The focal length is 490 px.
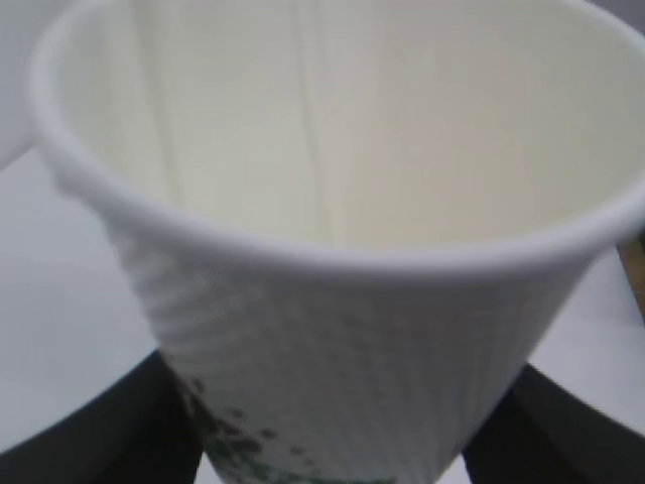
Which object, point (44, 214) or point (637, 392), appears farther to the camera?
point (44, 214)

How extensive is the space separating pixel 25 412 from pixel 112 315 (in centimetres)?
7.9

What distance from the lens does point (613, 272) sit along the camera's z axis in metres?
0.38

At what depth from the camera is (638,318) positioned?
0.34 m

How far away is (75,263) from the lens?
39.1 cm

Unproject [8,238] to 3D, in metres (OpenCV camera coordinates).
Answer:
(-0.262, 0.011, 0.417)

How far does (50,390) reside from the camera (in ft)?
0.99

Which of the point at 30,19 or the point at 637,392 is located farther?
the point at 30,19

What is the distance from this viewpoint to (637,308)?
34.7 cm

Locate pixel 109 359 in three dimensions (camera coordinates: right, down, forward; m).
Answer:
(-0.136, 0.085, 0.318)

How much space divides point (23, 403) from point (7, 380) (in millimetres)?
24

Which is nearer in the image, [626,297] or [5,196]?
[626,297]

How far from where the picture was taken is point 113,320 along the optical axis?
0.34 meters

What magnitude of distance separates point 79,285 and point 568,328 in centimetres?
34.9

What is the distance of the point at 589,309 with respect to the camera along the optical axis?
0.35 metres

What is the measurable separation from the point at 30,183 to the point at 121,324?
0.23 m

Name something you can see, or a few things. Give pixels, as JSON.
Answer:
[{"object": "fine dimpled grain", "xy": [343, 353]}]

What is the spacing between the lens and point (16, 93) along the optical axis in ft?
1.85
